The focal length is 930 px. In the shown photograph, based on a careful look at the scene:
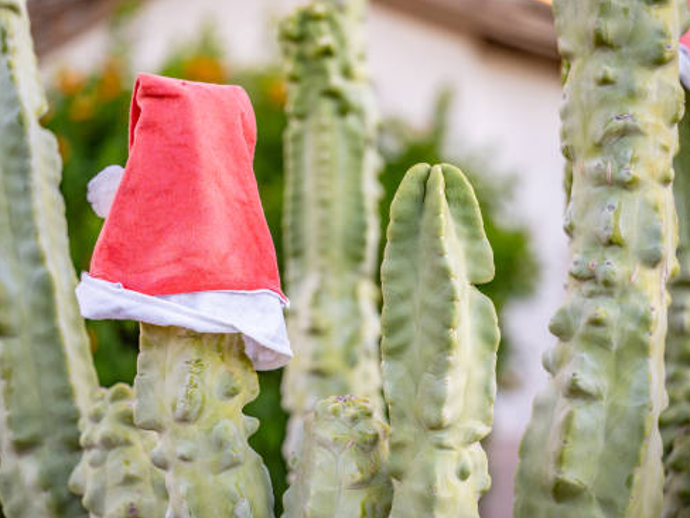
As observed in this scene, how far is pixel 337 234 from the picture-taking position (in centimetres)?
100

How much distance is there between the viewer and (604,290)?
593 millimetres

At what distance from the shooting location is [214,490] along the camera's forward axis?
24.1 inches

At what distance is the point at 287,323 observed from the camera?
1060mm

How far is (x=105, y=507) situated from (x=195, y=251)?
207 millimetres

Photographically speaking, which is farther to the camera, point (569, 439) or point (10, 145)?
point (10, 145)

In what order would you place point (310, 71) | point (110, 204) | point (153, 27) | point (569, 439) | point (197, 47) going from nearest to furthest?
point (569, 439)
point (110, 204)
point (310, 71)
point (197, 47)
point (153, 27)

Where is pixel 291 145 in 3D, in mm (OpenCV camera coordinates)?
(-59, -126, 1025)

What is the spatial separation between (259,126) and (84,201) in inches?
15.0

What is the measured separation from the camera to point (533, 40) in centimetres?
318

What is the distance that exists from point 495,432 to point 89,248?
5.81ft

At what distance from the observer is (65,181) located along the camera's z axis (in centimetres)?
179

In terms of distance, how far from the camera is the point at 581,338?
0.59 m

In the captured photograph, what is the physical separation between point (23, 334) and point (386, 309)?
331 millimetres

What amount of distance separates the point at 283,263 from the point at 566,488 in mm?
1242

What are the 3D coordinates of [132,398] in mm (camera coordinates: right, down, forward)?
(-163, 107, 705)

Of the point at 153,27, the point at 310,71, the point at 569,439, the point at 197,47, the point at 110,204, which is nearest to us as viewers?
the point at 569,439

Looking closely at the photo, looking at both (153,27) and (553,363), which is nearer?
(553,363)

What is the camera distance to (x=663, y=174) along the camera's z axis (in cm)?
61

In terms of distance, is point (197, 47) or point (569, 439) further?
point (197, 47)

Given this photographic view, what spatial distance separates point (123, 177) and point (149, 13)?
8.40 feet

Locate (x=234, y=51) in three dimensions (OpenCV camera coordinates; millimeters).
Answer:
(-359, -671, 2994)

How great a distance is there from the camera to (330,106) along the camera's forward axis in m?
1.01
